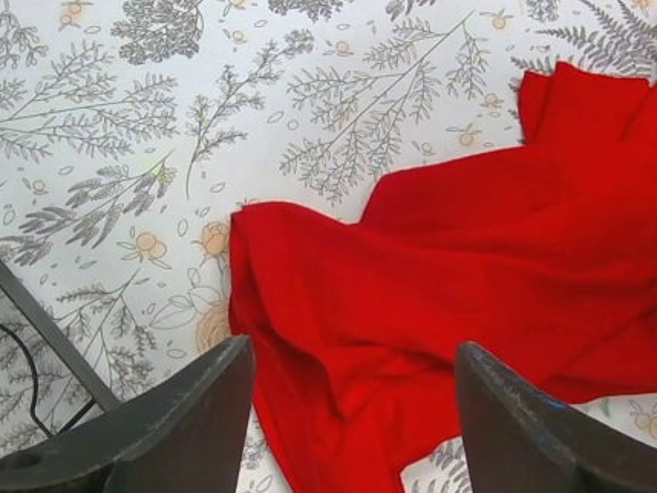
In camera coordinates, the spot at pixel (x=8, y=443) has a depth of 308 millimeters.
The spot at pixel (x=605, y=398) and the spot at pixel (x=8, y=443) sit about 329 millimeters from each other.
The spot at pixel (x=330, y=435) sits 301 millimeters from the camera.
